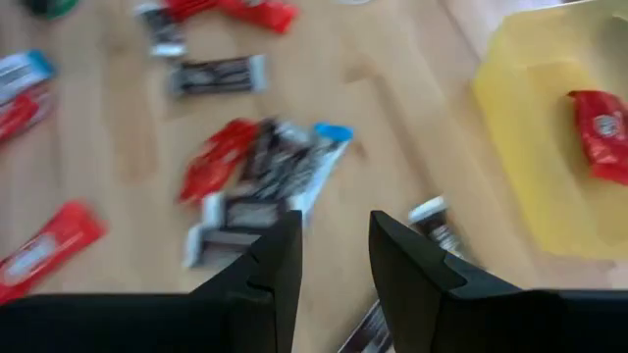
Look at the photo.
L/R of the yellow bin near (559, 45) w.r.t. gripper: Right.
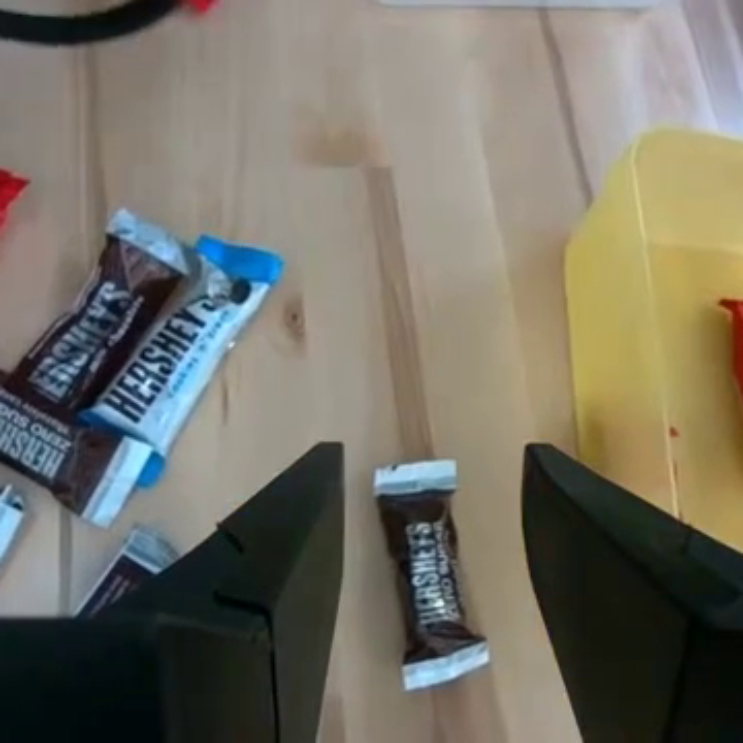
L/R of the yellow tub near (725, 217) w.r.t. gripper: Right.
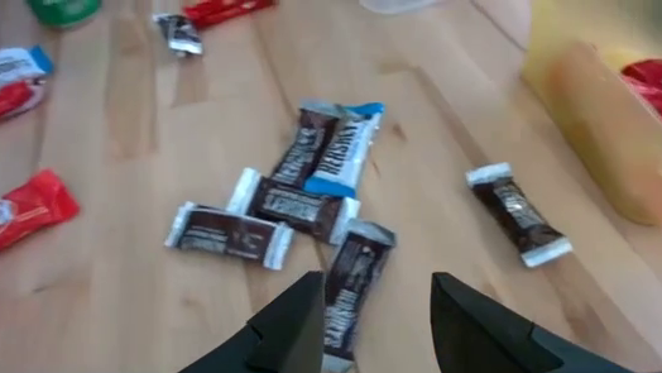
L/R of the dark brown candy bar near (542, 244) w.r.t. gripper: Right.
